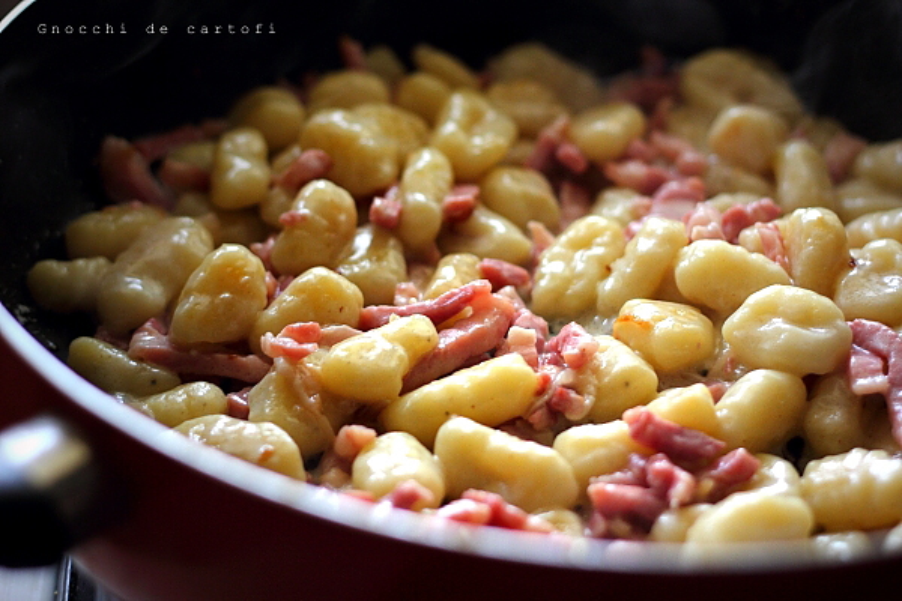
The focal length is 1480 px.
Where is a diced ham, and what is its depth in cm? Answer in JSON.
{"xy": [193, 359], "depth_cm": 35.6}
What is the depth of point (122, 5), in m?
0.392
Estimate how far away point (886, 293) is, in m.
0.352
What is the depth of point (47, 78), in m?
0.382
